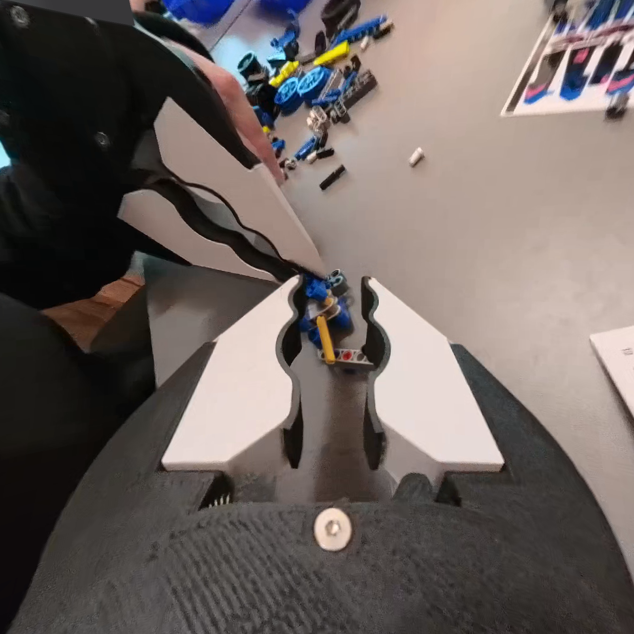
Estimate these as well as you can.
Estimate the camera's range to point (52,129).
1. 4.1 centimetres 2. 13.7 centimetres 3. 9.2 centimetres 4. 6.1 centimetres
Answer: 2.
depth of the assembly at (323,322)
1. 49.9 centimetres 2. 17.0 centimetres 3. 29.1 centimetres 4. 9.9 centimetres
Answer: 2.
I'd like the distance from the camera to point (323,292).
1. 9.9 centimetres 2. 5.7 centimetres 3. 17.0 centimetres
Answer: 3.
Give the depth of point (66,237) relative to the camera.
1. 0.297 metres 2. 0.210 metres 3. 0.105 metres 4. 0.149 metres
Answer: 1.
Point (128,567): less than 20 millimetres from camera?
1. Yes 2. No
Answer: 2.
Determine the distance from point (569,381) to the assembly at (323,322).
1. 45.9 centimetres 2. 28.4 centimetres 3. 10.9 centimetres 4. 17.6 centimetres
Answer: 3.
